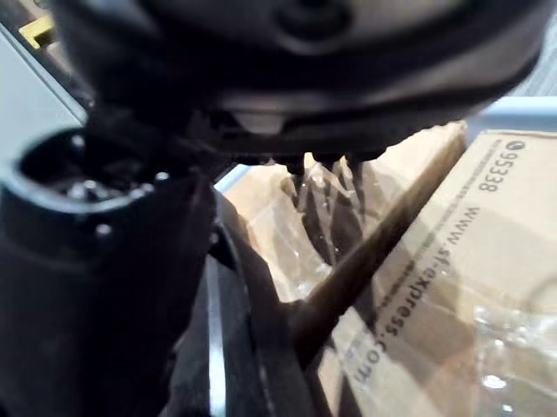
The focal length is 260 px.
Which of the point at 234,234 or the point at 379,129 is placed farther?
the point at 234,234

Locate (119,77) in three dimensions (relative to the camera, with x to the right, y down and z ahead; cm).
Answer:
(-3.1, -2.6, 4.8)

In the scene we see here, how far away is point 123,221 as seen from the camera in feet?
0.157

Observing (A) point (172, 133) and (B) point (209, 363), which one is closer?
(A) point (172, 133)

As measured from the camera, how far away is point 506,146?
0.519 ft

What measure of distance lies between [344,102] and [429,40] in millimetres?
18

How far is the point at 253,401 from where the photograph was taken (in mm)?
73

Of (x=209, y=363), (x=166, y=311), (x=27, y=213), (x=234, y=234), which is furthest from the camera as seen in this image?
(x=234, y=234)

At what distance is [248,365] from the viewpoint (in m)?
0.077

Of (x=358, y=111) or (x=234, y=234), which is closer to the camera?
(x=358, y=111)

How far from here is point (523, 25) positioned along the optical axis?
0.045m

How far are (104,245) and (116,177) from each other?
0.057 ft

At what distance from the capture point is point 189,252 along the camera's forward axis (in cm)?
6.4

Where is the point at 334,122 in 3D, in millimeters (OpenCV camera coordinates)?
(11, -21, 59)

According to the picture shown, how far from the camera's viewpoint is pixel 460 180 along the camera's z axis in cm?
15.9

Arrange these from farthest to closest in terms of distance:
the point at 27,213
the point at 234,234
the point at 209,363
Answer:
the point at 234,234 > the point at 209,363 > the point at 27,213

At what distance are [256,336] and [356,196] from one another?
0.392ft

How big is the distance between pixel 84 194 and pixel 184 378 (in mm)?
68

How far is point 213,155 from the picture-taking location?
0.210 ft

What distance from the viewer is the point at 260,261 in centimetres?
11.3

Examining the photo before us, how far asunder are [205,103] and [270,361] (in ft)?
0.240

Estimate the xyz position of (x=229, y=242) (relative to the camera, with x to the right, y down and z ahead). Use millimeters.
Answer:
(-23, 12, 107)

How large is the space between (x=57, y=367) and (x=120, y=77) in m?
0.055
